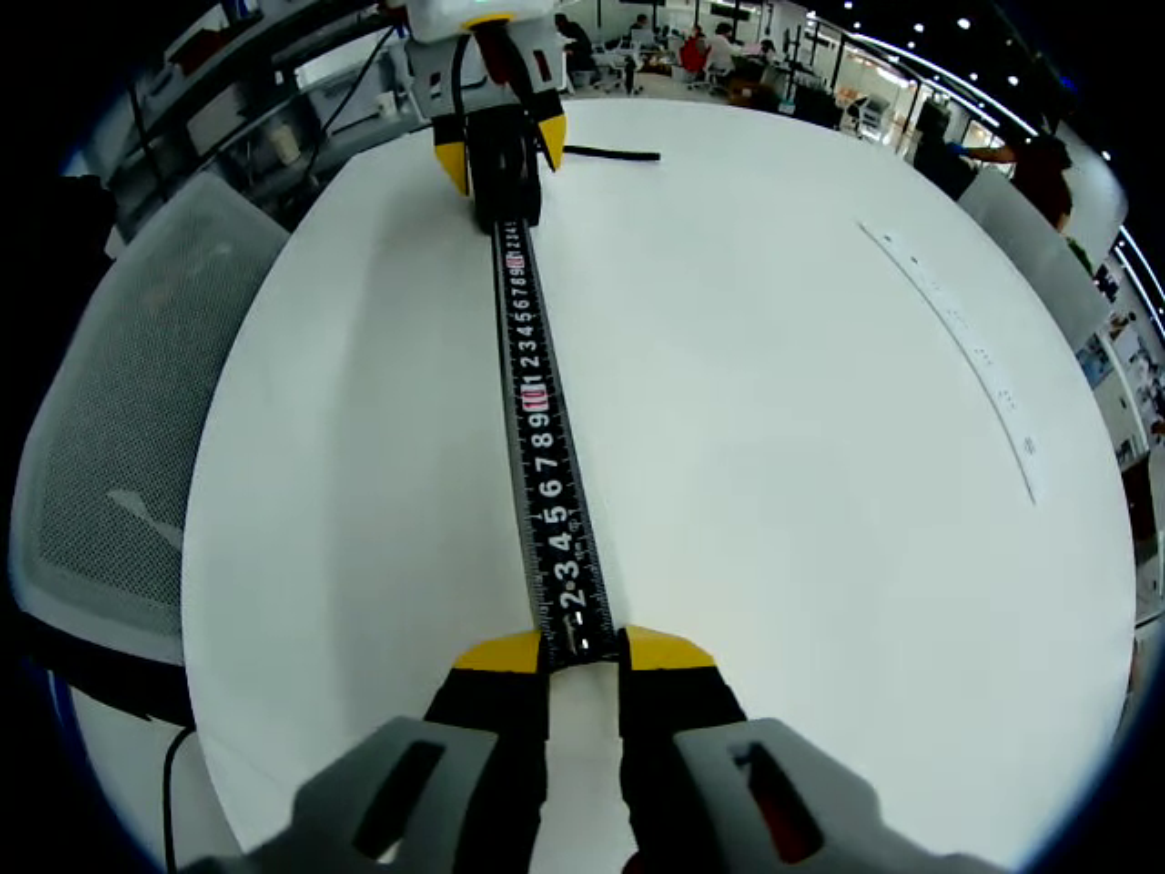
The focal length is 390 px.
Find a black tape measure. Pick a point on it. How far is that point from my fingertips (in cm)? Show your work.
Where the fingertips would meet: pixel (600, 627), depth ≈ 12.5 cm
Black tape measure: pixel (565, 578), depth ≈ 11.9 cm
Ahead = object depth − fingertip depth = 11.9 − 12.5 = -0.6 cm
Right of the fingertips ≈ -1.2 cm
Down from the fingertips ≈ -2.1 cm
Total distance = √(ahead² + right² + down²) = √((-0.6)² + (-1.2)² + (-2.1)²) = 2.5 cm
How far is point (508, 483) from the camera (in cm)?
15.4
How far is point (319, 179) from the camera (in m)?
1.111
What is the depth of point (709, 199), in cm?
25.7
